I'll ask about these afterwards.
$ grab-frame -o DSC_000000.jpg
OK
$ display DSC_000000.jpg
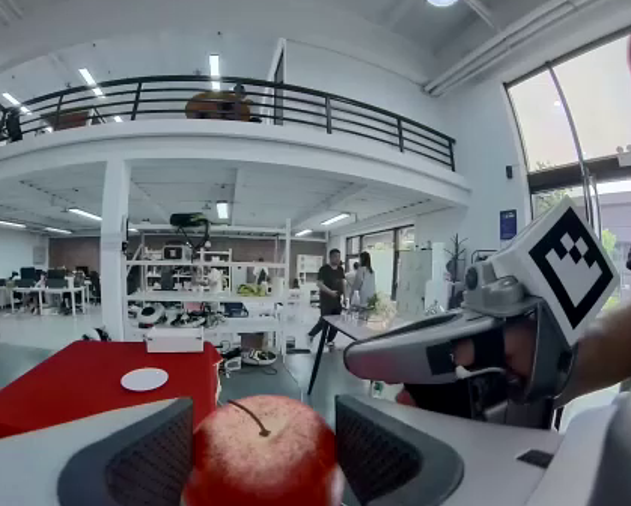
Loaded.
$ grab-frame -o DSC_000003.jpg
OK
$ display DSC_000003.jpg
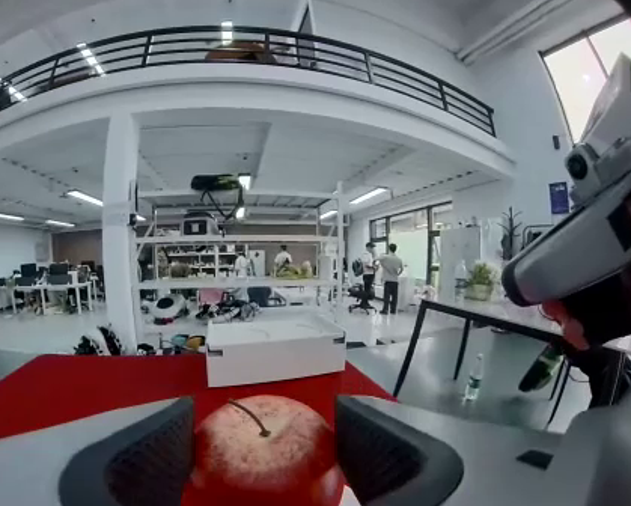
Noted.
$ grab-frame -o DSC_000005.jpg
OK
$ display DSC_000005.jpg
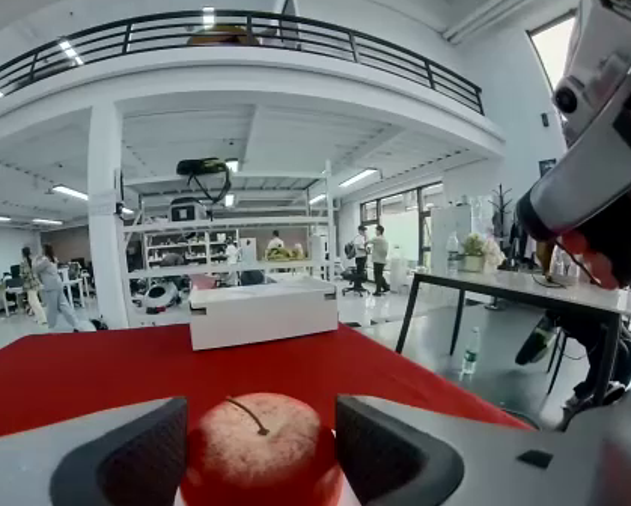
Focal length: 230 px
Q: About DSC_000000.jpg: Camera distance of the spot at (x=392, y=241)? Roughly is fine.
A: 6.2 metres
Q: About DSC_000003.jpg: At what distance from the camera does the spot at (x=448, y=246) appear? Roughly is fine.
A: 4.3 metres
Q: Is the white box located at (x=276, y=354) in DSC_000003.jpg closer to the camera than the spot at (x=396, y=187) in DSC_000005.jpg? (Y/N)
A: Y
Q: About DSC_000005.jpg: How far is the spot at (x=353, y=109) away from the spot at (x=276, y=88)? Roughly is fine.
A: 0.9 metres
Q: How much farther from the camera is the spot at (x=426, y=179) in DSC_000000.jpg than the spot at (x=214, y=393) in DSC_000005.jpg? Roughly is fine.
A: 3.4 metres
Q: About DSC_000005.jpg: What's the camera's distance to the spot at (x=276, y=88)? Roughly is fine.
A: 1.9 metres
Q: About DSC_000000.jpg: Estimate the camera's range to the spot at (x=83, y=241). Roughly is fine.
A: 4.6 metres
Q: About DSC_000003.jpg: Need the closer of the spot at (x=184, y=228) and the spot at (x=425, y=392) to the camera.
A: the spot at (x=425, y=392)
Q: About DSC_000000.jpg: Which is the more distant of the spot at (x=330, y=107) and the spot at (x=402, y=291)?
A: the spot at (x=402, y=291)
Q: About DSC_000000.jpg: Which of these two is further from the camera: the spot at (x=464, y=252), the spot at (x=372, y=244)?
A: the spot at (x=372, y=244)
